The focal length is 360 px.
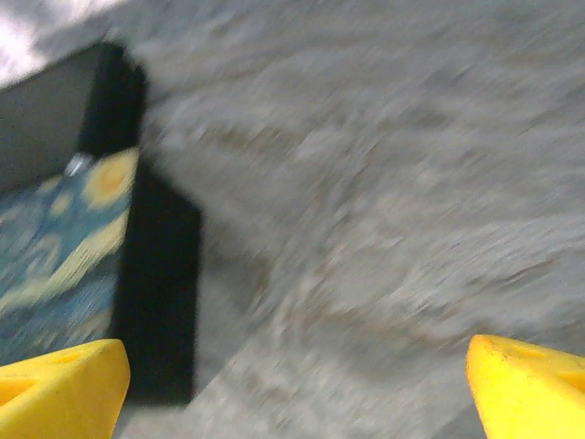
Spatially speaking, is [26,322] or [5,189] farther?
[5,189]

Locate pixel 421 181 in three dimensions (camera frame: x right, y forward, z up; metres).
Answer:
(0.093, 0.261, 0.027)

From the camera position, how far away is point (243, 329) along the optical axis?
266 mm

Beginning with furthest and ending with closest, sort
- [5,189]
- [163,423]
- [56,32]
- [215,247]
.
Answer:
[56,32] > [5,189] > [215,247] > [163,423]

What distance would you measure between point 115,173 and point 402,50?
0.261 meters

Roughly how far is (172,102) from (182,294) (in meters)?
0.239

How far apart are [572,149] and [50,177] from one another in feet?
1.333

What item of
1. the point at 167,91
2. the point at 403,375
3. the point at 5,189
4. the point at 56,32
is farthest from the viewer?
the point at 56,32

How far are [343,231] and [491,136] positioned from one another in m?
0.126

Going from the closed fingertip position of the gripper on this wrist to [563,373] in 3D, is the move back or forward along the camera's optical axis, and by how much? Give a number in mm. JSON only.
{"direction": "back", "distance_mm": 23}

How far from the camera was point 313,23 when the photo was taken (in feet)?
1.226

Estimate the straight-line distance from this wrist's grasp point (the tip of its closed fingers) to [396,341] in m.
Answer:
0.148

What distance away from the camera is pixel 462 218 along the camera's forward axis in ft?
0.783

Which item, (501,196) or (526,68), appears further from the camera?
(526,68)

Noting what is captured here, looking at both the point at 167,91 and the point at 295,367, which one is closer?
the point at 295,367

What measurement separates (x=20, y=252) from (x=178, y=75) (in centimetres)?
26.5

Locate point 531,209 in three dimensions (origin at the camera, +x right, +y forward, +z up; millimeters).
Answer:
(151, 225, 6)

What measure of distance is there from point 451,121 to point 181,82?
0.996 ft

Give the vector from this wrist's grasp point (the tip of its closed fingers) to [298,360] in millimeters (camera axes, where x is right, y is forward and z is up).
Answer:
(2, 147, -60)

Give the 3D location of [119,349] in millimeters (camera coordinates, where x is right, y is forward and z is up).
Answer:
(-45, 92, -34)

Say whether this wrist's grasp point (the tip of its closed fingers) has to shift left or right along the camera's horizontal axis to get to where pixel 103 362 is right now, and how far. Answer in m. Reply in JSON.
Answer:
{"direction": "left", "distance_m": 0.046}

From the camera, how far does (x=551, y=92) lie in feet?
0.826

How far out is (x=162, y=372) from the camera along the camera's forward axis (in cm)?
23.3

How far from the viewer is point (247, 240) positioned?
0.298 metres

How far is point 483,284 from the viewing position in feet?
0.713

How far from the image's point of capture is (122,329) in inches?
8.13

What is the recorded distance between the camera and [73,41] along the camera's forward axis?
0.536 meters
